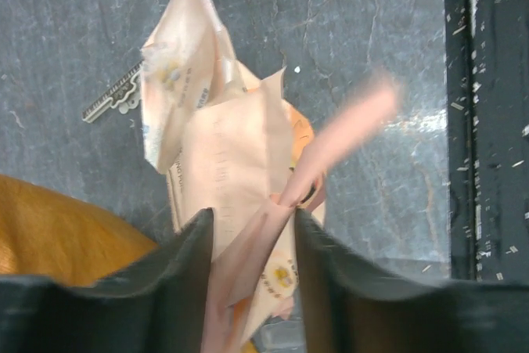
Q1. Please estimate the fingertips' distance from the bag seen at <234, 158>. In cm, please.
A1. 3.3

